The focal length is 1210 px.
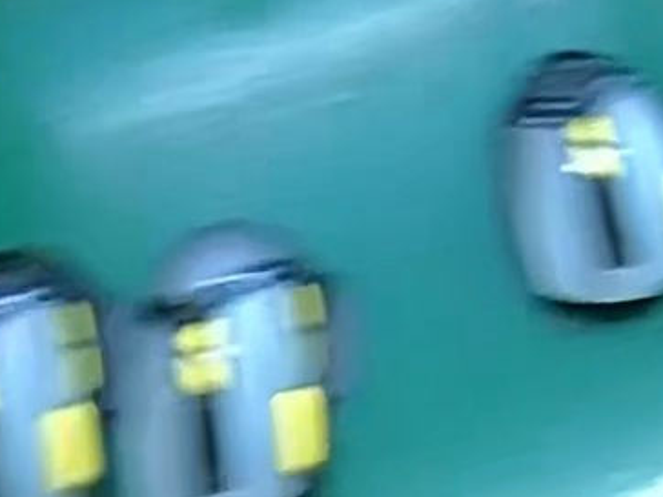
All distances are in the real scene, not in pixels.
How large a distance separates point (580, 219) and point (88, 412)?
0.18m

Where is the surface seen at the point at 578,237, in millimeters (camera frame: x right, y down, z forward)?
(87, -4, 420)

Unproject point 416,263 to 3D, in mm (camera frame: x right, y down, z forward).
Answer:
(54, 9, 765)

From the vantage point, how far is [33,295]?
0.44 m

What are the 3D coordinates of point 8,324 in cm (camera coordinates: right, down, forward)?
(-10.5, 2.6, 42.7)

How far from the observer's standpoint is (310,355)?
41.3 cm

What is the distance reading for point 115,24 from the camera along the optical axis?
2.271ft

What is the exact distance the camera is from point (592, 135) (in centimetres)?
42.6

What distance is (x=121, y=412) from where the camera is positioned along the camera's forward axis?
416 mm

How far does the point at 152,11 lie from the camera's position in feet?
2.29

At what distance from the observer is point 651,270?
1.355 feet

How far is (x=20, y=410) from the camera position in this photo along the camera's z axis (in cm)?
41.3

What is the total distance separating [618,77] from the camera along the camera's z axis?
44.4 centimetres
